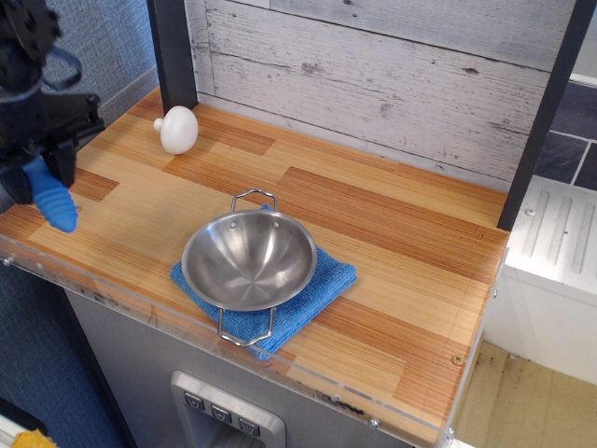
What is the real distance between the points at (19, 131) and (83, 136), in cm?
5.3
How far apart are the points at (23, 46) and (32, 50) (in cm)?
0.7
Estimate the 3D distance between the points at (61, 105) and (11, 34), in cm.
8.3
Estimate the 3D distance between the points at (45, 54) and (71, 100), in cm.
6.0
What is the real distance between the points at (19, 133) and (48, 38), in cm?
6.5
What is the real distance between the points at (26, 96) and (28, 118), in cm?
2.7
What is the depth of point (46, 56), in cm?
31.8
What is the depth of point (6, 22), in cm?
29.4
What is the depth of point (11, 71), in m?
0.303
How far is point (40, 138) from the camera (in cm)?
35.7
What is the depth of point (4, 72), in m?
0.304
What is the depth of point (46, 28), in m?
0.311
